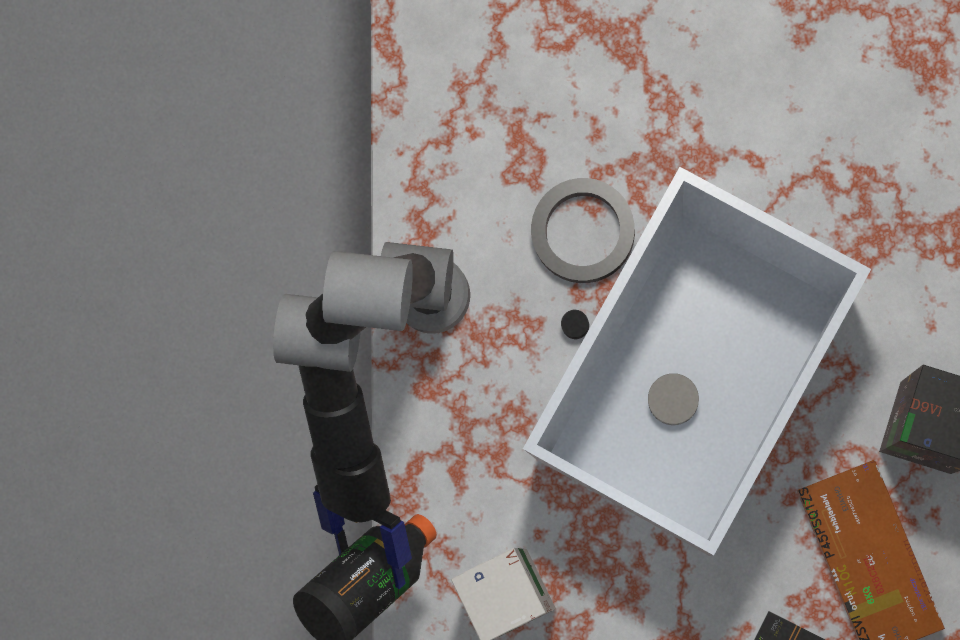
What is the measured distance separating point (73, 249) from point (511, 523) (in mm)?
978

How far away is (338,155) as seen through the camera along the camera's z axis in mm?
3009

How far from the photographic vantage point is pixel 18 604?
2980 mm

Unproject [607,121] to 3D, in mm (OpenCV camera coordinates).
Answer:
(132, -205, 2332)

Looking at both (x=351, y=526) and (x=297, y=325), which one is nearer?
(x=297, y=325)

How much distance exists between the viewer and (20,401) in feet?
9.871

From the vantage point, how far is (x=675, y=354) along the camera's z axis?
2297 mm

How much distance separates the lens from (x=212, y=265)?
300.7 centimetres

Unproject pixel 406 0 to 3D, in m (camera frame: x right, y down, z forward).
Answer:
(-0.077, -0.335, 2.363)

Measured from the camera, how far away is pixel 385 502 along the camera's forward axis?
2030 millimetres

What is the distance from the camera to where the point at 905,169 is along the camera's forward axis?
230.1 cm

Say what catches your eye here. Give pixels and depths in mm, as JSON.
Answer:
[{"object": "cap", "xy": [575, 324], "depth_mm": 2289}]

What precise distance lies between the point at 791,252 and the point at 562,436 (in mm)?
313

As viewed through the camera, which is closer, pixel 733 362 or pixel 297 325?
pixel 297 325

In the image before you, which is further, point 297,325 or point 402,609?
point 402,609

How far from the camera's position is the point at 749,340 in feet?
7.522

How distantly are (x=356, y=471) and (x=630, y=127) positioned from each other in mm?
543

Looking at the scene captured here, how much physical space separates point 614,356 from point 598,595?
243 millimetres
